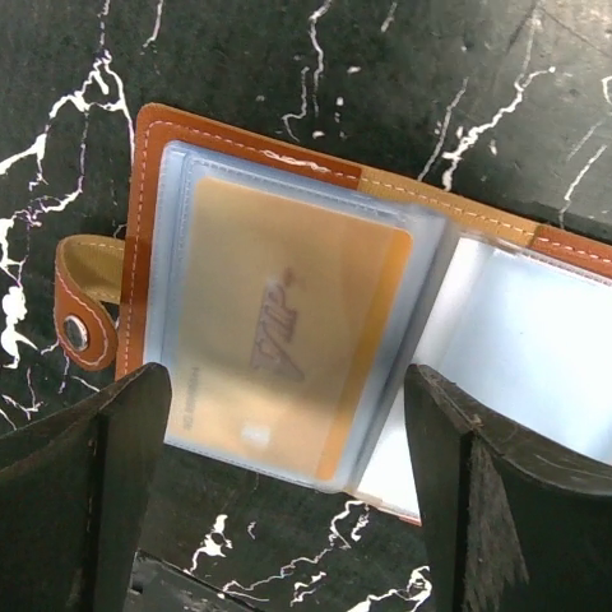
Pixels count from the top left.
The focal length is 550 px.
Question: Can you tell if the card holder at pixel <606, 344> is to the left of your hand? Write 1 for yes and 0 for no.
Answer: 0

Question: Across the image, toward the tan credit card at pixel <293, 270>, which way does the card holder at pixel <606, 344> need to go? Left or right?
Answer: left

